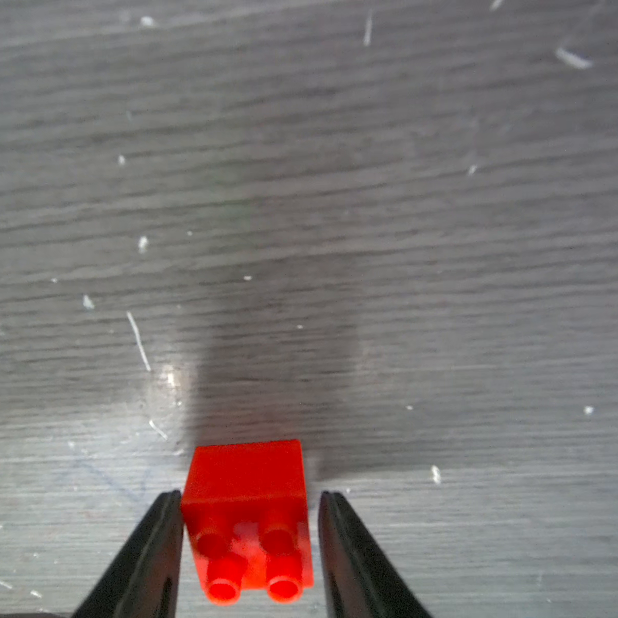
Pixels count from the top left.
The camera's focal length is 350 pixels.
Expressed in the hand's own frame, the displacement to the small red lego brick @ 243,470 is 5 millimetres left, 14 millimetres up and 0 millimetres back.
